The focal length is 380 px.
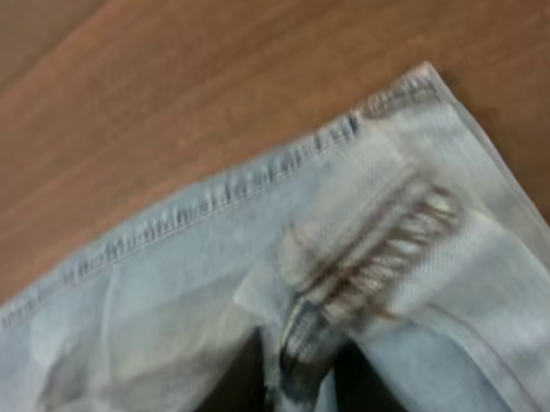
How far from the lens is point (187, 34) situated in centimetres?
21.7

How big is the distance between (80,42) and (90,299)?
6.67 inches

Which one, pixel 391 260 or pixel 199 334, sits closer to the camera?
pixel 391 260

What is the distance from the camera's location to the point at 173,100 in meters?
0.215

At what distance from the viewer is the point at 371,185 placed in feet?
0.476

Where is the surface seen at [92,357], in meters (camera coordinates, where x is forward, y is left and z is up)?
(0.209, 0.096, -0.080)

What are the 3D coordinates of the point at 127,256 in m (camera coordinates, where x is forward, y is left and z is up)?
(0.207, 0.076, -0.026)

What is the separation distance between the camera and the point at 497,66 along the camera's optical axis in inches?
5.33

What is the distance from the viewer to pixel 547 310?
0.370 ft

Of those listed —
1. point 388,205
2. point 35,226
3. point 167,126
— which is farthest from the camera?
point 35,226

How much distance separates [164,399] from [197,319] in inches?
1.69

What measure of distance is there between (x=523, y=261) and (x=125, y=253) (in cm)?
18.3

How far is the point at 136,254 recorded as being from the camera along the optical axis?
0.670 ft

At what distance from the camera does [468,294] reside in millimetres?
123

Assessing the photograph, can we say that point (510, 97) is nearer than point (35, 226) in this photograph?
Yes

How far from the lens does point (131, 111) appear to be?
0.755 feet

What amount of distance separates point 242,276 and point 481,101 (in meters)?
0.120

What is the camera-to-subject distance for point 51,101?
271 millimetres

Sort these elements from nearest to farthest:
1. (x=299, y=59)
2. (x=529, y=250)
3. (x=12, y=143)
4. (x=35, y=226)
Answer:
(x=529, y=250) → (x=299, y=59) → (x=35, y=226) → (x=12, y=143)

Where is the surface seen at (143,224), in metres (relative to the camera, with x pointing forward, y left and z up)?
(0.207, 0.069, -0.010)

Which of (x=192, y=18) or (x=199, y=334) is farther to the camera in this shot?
(x=192, y=18)

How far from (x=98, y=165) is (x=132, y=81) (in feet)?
0.177

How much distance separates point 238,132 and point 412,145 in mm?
86
